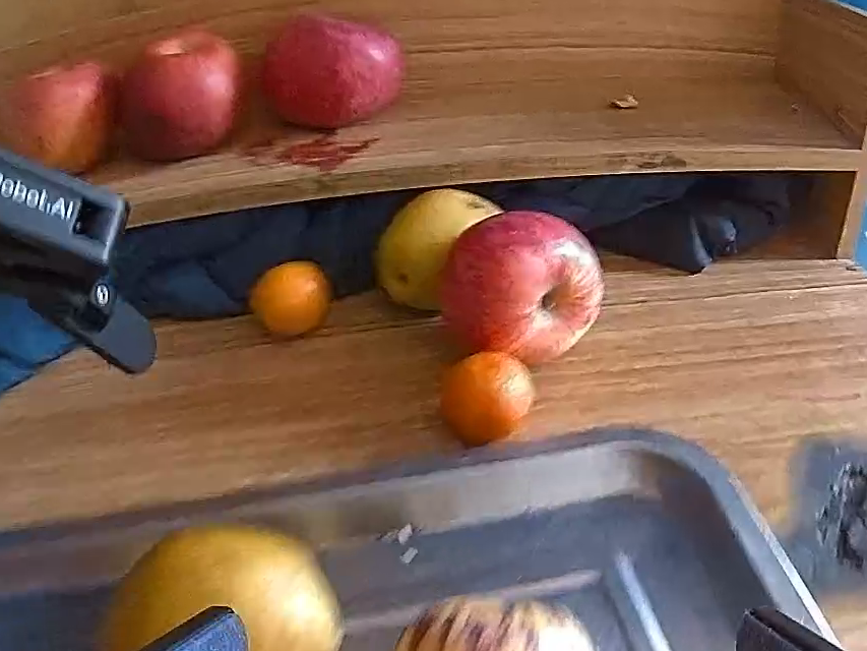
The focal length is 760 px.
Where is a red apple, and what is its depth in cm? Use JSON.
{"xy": [519, 287], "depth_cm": 27.9}
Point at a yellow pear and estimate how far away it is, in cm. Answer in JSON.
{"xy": [418, 241], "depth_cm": 32.0}
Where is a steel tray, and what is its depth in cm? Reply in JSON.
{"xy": [632, 530], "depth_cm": 25.4}
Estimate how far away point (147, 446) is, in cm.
28.8
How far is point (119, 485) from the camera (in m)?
0.27
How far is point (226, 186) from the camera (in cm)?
31.5
